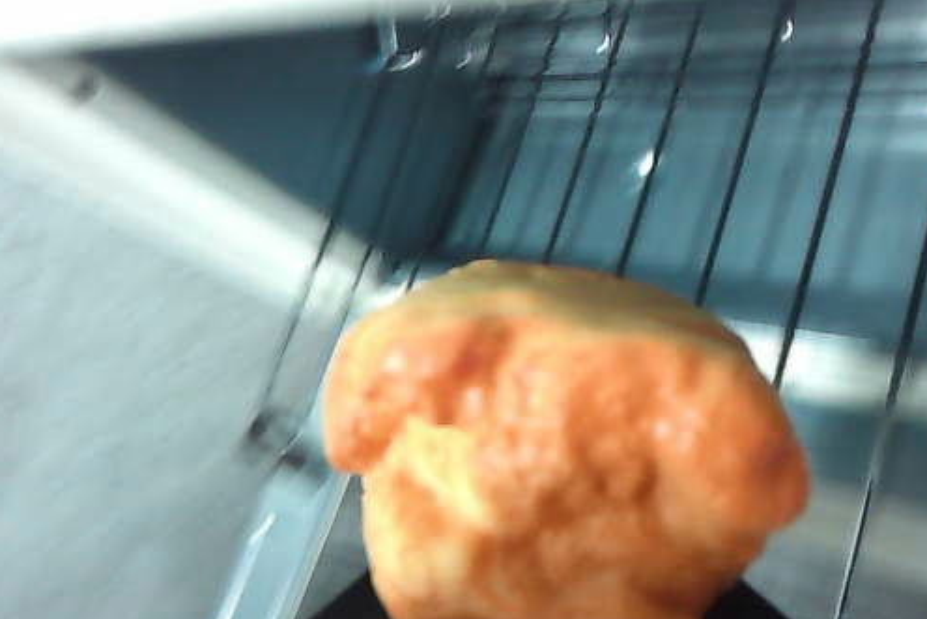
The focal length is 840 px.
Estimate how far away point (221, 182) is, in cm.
24.7
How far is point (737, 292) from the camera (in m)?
0.255
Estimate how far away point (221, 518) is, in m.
0.369
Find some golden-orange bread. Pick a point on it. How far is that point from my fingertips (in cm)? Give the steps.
Where the fingertips would meet: at (548, 542), depth ≈ 12.3 cm
Golden-orange bread: at (574, 449), depth ≈ 7.9 cm
Ahead = object depth - fingertip depth = 7.9 - 12.3 = -4.4 cm
Right of the fingertips ≈ 0.2 cm
Down from the fingertips ≈ -1.9 cm
Straight-line distance = sqrt(ahead^2 + right^2 + down^2) = sqrt((-4.4)^2 + 0.2^2 + (-1.9)^2) = 4.8 cm
